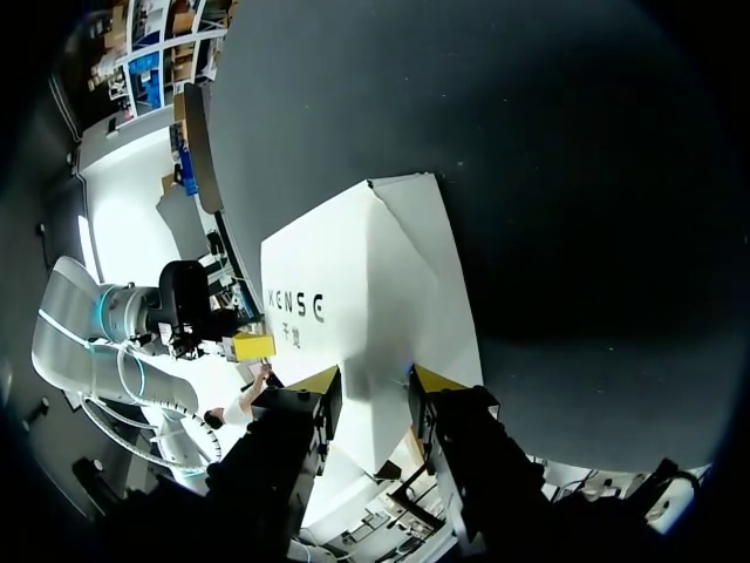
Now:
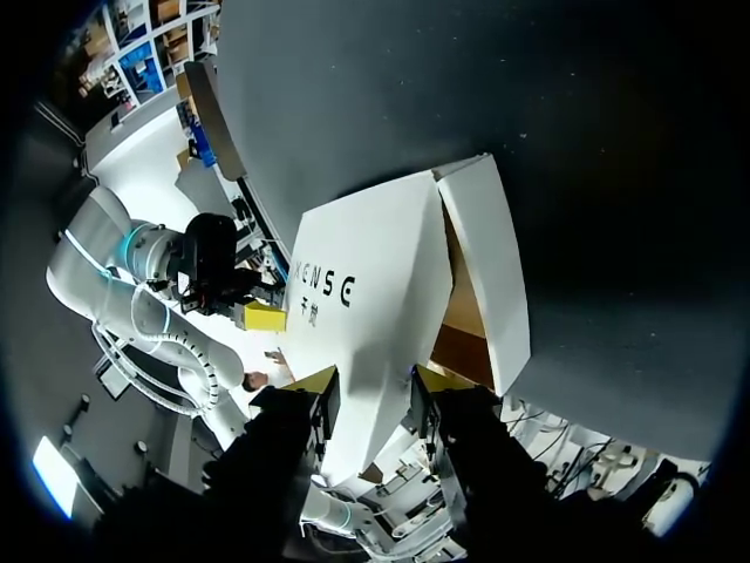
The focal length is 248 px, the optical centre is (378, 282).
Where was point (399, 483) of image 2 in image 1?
[365, 532]
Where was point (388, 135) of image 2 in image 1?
[346, 172]
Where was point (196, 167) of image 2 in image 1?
[178, 193]
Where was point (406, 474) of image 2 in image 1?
[372, 523]
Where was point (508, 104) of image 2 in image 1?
[448, 136]
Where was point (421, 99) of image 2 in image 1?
[376, 136]
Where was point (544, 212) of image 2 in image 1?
[482, 236]
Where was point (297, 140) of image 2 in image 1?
[270, 175]
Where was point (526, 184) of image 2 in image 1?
[465, 210]
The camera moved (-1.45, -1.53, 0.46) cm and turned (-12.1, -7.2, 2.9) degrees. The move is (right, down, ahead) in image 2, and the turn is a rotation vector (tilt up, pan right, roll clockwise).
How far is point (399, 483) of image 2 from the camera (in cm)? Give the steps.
Match in image 1: (365, 532)
Lens distortion: too large to triangulate
Estimated depth: about 453.9 cm
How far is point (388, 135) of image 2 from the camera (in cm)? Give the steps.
Match in image 1: (346, 172)
Lens distortion: too large to triangulate
Estimated depth: about 14.3 cm
